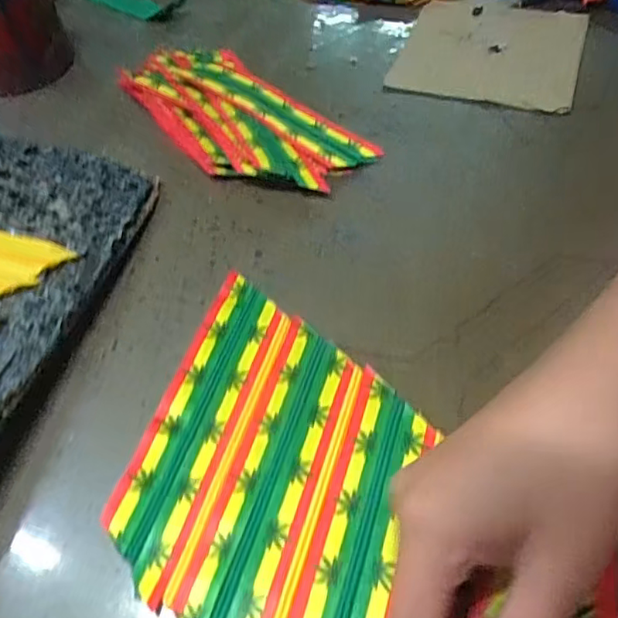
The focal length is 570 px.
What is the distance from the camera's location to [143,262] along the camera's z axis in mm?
397

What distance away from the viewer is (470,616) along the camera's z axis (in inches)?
7.83

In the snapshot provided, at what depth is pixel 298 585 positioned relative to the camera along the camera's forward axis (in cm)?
26.2

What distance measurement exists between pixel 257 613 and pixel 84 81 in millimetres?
502

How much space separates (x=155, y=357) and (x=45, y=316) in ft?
0.226

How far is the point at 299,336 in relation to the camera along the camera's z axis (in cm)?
34.6

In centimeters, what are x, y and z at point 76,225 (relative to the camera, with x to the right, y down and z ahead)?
(-16.0, -5.8, 39.4)

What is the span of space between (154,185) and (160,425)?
20.2 centimetres

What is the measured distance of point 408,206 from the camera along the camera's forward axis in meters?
0.422

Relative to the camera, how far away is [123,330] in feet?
1.184

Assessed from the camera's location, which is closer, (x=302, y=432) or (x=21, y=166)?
(x=302, y=432)

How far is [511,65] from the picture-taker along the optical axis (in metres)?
0.535

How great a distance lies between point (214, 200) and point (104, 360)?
0.146m

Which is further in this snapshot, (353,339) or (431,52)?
(431,52)

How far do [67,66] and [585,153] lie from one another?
49.1 centimetres

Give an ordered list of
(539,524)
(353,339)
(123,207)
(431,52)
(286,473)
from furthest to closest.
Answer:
(431,52)
(123,207)
(353,339)
(286,473)
(539,524)

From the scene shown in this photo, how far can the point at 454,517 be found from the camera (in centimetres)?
17.7

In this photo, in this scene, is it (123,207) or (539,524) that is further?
(123,207)

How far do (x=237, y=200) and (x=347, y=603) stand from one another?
27.7 cm

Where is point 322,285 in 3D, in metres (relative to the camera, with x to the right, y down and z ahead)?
(0.009, -0.015, 0.372)

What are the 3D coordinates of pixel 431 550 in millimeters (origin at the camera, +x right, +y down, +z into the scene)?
(38, 74, 177)

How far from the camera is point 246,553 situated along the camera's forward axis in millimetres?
272

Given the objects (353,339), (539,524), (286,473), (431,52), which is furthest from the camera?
(431,52)
